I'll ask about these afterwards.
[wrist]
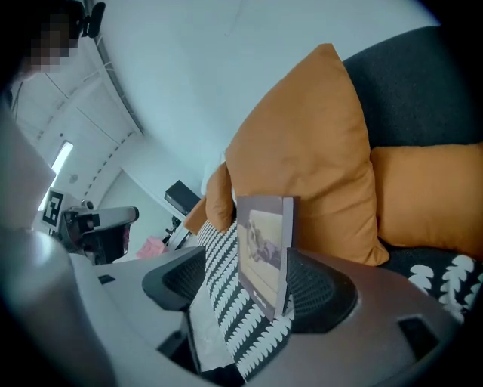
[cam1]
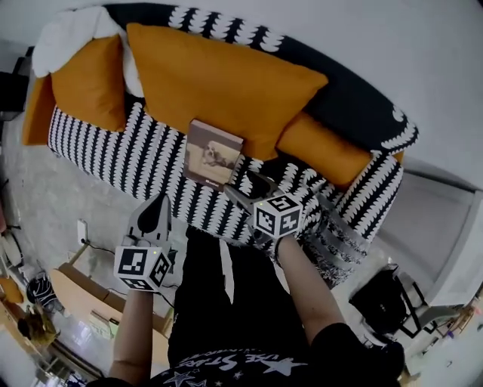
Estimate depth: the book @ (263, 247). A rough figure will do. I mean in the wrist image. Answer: About 7 in.
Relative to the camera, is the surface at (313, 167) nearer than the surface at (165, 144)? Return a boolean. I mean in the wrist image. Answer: True
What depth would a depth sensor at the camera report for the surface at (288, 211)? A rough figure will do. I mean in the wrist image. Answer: About 6 in.
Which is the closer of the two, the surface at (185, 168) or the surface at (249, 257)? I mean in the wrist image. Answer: The surface at (249, 257).
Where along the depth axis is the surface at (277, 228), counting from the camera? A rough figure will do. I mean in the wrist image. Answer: About 6 in.
